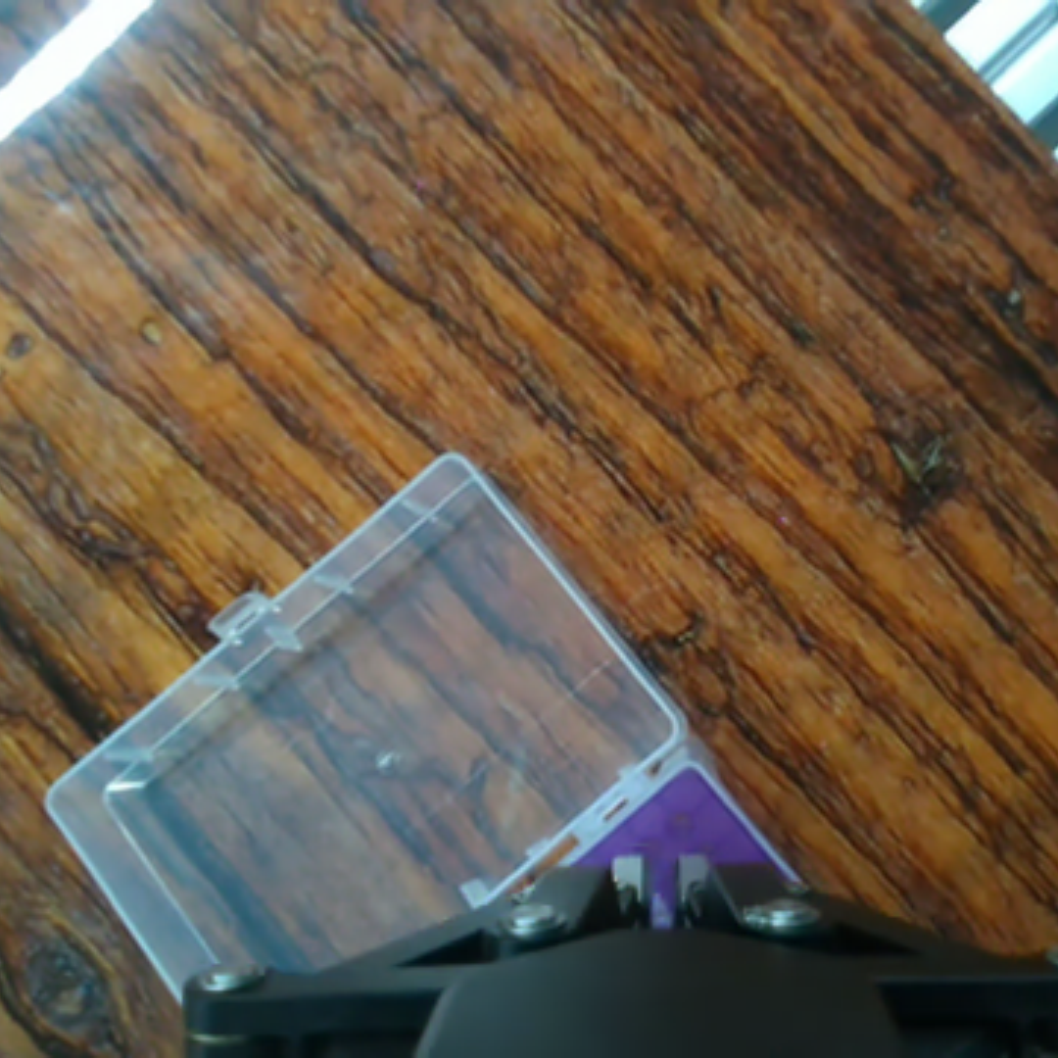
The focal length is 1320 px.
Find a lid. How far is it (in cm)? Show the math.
Pixel: (418, 709)
Edge pixels: (123, 919), (583, 597)
Apparent size = √((583 − 123)² + (919 − 597)²) = 562 px
Actual size ≈ 13.4 cm
Distance = focal length × actual size ÷ apparent size = 1320 × 13.4 ÷ 562 = 31.5 cm
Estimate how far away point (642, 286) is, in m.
0.330
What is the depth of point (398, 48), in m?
0.331
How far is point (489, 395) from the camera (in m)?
0.331
